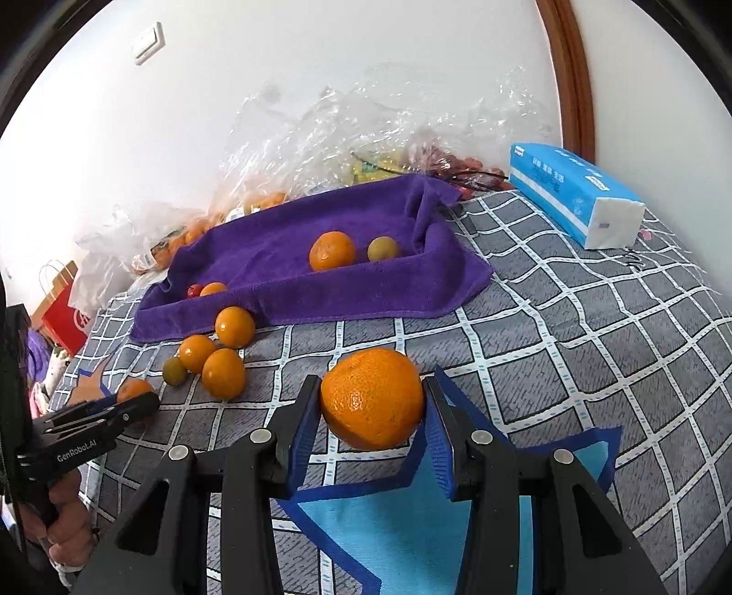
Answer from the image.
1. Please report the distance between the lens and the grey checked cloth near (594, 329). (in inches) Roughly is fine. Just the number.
5
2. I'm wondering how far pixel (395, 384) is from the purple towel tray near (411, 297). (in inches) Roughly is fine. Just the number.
4
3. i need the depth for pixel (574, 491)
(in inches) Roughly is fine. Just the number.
2
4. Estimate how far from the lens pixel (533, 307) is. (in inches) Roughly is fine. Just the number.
6
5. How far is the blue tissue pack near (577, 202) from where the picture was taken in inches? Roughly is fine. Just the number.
7
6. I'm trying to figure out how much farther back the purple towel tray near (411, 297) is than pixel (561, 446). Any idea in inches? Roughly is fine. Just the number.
4
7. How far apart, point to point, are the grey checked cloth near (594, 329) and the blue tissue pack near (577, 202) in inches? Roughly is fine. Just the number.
5
